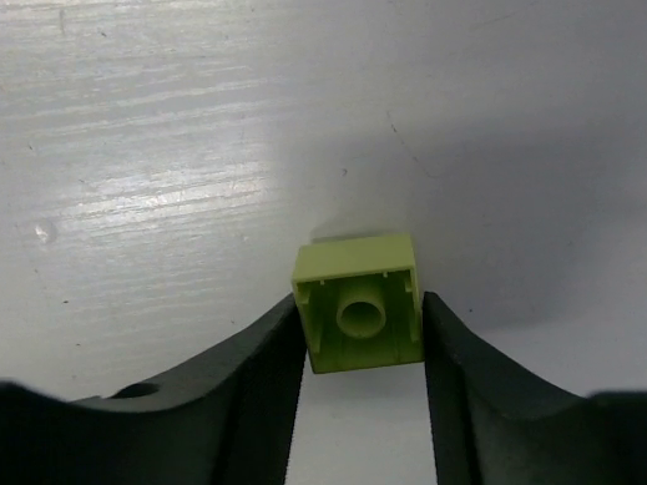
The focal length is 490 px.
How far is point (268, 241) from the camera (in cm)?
14.0
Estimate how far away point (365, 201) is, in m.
0.135
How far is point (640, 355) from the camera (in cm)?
16.1
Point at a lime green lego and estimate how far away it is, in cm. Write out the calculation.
Pixel: (355, 286)
Endpoints: (349, 239), (365, 366)
Span in the image = √((365 - 349)² + (366 - 239)²) = 128 px
Actual span ≈ 3.5 cm
Depth = focal length · actual span / span in the image = 490 · 3.5 / 128 = 13.4 cm
